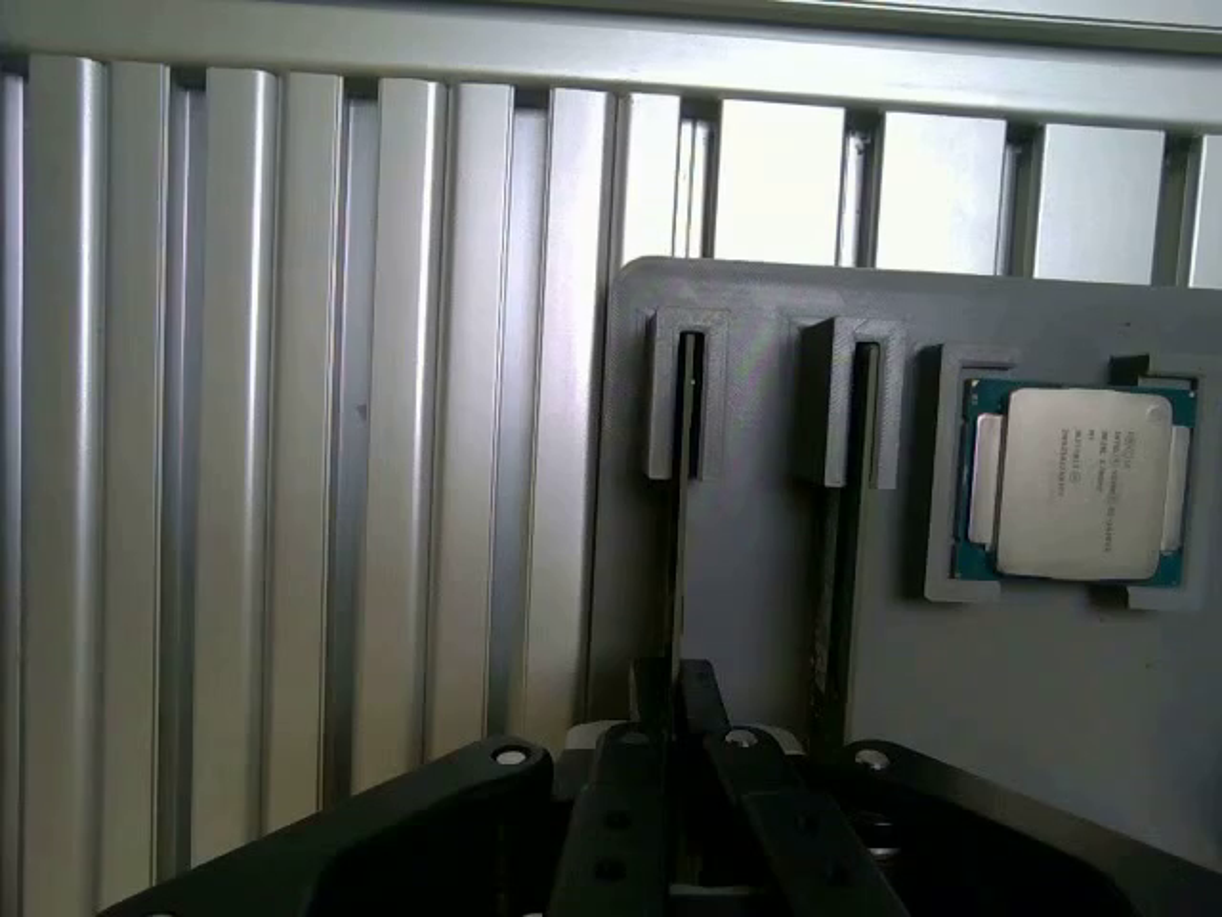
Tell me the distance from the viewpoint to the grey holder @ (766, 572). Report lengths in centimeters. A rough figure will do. Approximately 18 centimeters
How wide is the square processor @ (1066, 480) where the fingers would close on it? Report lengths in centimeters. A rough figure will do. Approximately 5 centimeters
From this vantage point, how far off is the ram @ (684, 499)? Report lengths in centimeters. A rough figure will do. Approximately 15 centimeters
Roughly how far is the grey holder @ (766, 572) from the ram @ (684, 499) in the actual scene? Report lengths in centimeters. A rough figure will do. Approximately 4 centimeters
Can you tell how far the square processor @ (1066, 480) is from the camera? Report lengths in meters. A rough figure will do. Approximately 0.16 meters
